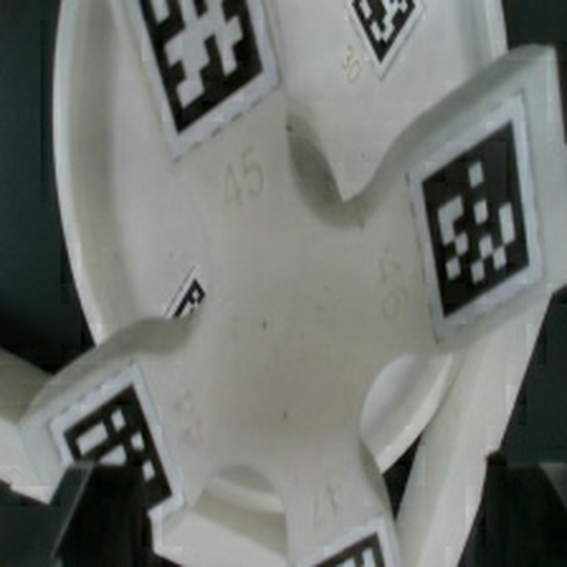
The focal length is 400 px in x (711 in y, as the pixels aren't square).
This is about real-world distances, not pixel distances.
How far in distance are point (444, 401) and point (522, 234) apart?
0.445ft

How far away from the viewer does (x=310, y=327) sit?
0.300 ft

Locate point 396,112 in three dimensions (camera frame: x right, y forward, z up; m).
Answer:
(0.052, 0.191, 0.045)

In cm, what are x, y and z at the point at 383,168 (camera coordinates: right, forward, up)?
(2.2, 9.2, 1.4)

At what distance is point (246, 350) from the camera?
92mm

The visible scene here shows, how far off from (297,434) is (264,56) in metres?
0.050

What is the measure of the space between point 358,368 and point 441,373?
127mm

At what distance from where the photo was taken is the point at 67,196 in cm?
19.0

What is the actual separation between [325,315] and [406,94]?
0.122 m

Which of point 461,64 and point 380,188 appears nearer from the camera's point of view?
point 380,188

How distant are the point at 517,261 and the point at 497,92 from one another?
22mm

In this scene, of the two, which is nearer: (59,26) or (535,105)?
(535,105)

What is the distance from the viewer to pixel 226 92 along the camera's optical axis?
3.22 inches

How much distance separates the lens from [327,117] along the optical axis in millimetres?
191

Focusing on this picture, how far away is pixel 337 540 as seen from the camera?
10.4 centimetres

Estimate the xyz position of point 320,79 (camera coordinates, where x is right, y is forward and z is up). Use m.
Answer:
(0.015, 0.188, 0.053)

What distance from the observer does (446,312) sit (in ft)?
0.301

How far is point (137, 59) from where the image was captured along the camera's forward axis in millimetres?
82

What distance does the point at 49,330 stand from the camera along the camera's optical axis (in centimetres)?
21.5

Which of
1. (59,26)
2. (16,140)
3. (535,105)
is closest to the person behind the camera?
(535,105)

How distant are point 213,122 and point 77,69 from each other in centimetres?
13.1

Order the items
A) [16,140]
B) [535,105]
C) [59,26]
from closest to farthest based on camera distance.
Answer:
[535,105], [59,26], [16,140]

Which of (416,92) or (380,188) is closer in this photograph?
(380,188)
